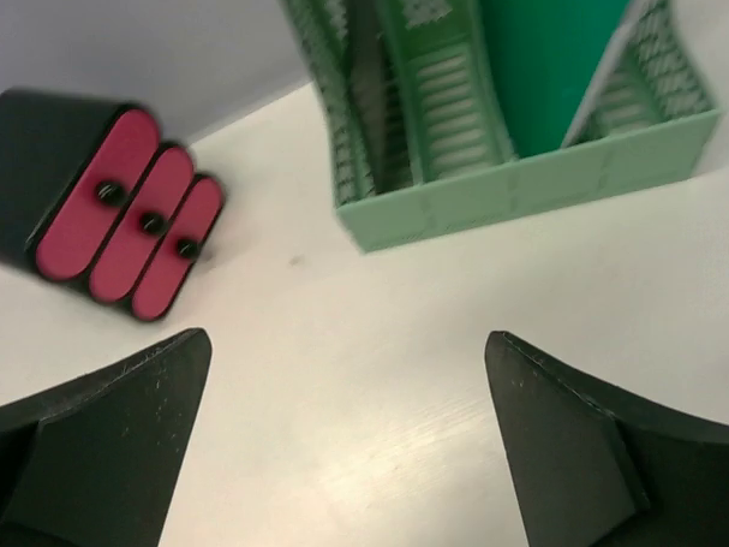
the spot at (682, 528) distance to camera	61 mm
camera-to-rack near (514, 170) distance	416 mm
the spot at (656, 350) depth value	381 mm
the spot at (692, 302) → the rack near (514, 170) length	184 mm
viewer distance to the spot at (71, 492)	79 mm
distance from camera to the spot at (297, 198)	573 mm
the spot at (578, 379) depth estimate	99 mm
